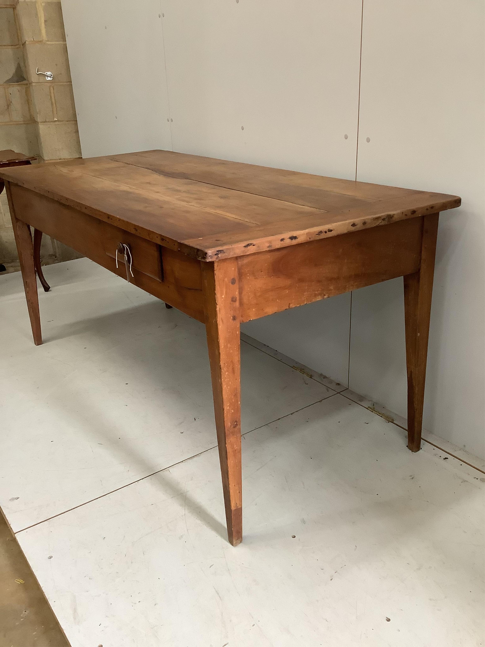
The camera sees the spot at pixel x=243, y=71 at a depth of 4.24 metres.
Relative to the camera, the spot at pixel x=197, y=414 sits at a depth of 4.01 metres.
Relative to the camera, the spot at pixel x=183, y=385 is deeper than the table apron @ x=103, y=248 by 0.77 metres.
